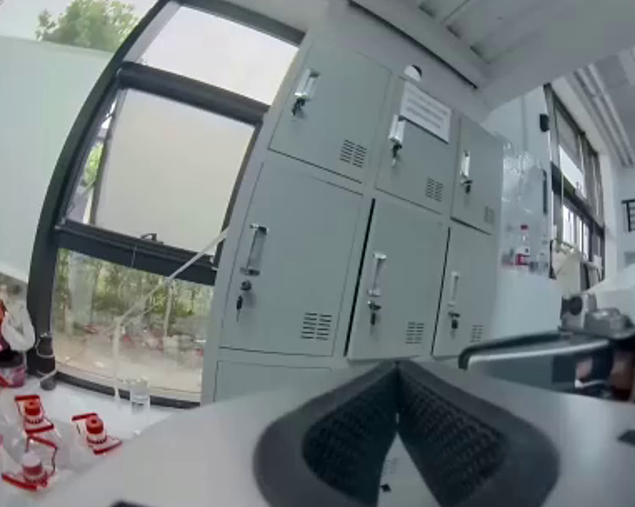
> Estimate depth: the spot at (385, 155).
67.0 cm or so.
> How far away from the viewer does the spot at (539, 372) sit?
About 11.4 cm from the camera.
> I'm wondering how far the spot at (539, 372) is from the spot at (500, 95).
About 214.5 cm apart.
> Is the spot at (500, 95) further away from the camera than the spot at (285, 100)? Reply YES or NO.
YES.
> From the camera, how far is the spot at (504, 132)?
Around 153.6 cm.
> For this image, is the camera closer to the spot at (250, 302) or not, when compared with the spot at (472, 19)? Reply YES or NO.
YES.
